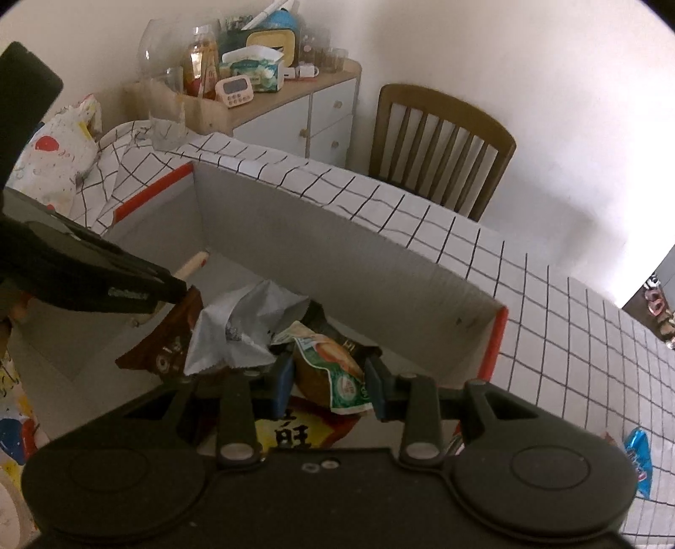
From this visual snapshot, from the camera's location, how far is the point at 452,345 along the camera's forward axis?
0.21m

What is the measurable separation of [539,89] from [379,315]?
85.7cm

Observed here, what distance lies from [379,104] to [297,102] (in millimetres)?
348

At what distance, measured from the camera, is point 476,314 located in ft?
0.59

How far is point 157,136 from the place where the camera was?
1.414 ft

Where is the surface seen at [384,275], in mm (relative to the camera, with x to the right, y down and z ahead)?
(35, -9, 206)

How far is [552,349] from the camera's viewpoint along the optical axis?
0.882ft

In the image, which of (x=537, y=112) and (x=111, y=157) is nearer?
(x=111, y=157)

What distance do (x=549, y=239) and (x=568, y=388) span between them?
85.4cm

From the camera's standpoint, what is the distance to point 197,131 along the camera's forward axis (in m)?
0.47

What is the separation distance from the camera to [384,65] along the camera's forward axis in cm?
76.1

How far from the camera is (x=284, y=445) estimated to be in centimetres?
14.7

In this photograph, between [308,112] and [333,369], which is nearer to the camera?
[333,369]

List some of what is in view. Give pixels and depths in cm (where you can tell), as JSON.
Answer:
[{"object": "yellow packet", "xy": [295, 430], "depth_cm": 15.5}, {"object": "brown packet", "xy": [168, 346], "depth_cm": 18.1}, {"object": "blue packet", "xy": [639, 460]}]

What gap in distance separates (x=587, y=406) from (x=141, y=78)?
2.885 ft

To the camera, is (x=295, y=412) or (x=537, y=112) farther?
(x=537, y=112)

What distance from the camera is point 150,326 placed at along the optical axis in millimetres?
245

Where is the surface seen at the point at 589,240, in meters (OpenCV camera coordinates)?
(0.876, -0.164, 0.786)
